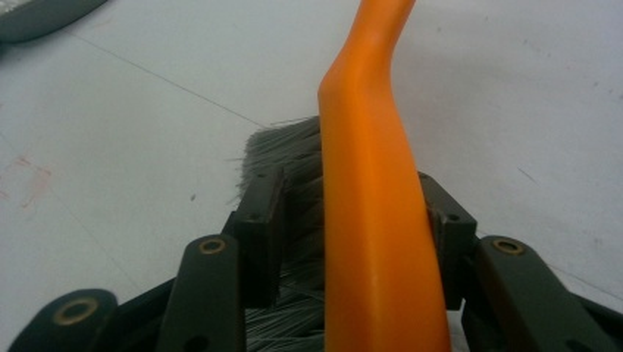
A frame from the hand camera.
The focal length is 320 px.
Input: In the actual world, the hand brush at (368,220) is how far from the spot at (155,128) (m)? Return JSON.
Output: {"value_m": 0.153}
Input: Is it the spot at (312,283) or the hand brush at (368,220) that's closer to the camera? Return JSON.
Output: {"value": "hand brush at (368,220)"}
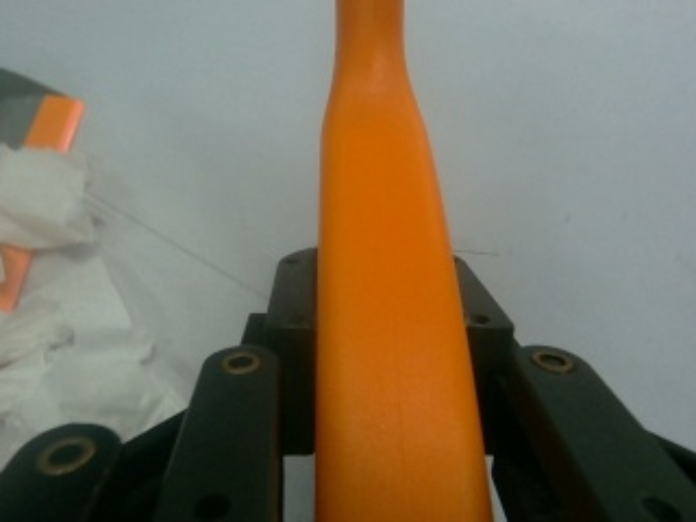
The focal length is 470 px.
Input: In the actual world, the spot at (246,403) is how far from the spot at (64,199) (m)? Return JSON.
Output: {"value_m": 0.151}
Input: Is it the spot at (270,364) or the spot at (209,135) that's closer to the camera? Return JSON.
Output: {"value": "spot at (270,364)"}
